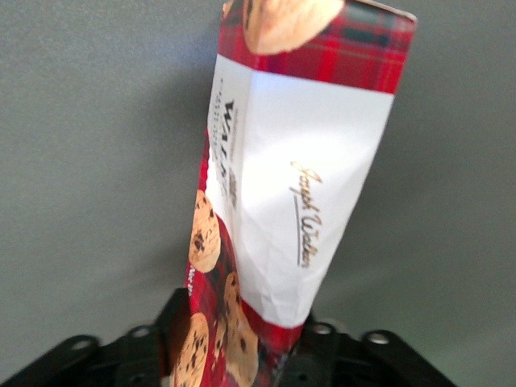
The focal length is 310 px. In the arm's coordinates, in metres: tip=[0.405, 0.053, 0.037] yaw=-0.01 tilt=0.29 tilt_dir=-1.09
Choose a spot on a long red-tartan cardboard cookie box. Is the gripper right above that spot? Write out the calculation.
Long red-tartan cardboard cookie box: pixel (283, 185)
Going straight down, the gripper lands at: (237, 297)
Gap right in the image ≈ 0.011 m
Gap up in the image ≈ 0.082 m
Image right, in the arm's axes = (cos(yaw), sin(yaw)) = (cos(-0.01), sin(-0.01)) = (1.000, -0.010)
Image up, in the arm's axes = (-sin(yaw), cos(yaw)) = (0.010, 1.000)
Move = gap right · image right + gap up · image up = 0.011 · (1.000, -0.010) + 0.082 · (0.010, 1.000) = (0.012, 0.082) m
Target = tip + move = (0.405, 0.053) + (0.012, 0.082) = (0.417, 0.135) m
Distance to move = √(0.012² + 0.082²) = 0.083 m
Lined up (within 0.02 m)? 0.083 ≥ 0.02, so no
